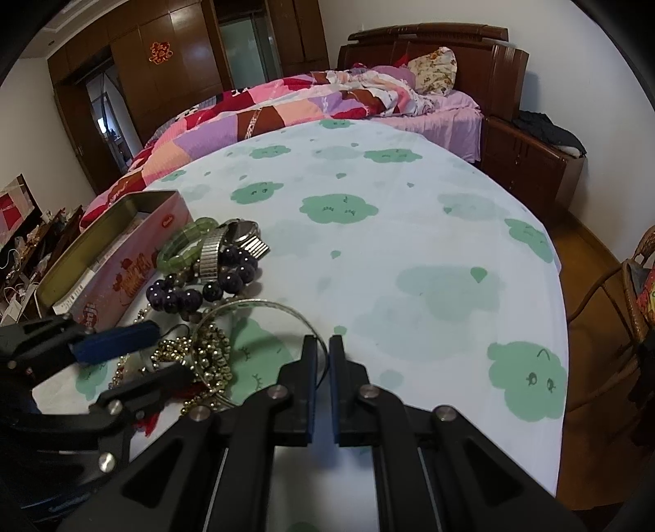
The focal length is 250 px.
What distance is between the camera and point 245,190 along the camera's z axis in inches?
10.95

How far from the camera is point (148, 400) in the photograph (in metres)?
0.088

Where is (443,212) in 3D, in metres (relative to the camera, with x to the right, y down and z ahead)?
(0.104, -0.057, 0.188)

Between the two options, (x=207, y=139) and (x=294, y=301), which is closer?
(x=294, y=301)

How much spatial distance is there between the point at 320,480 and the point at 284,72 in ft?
11.588

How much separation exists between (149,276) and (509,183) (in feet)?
4.813

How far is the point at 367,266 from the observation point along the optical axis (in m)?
0.168

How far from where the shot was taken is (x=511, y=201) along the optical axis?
0.601 feet

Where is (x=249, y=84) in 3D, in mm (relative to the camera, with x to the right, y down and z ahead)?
(-1067, -2974, 2863)

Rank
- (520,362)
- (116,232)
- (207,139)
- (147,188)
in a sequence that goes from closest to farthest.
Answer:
(520,362) → (116,232) → (147,188) → (207,139)

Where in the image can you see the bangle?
(262, 304)

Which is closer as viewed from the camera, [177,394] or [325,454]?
[325,454]

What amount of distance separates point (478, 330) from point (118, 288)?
27.3 centimetres

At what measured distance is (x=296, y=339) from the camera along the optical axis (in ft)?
0.464

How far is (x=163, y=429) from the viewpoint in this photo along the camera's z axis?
109 mm

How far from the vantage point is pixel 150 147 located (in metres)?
1.063

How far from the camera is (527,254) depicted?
0.138 m

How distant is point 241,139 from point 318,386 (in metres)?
0.902
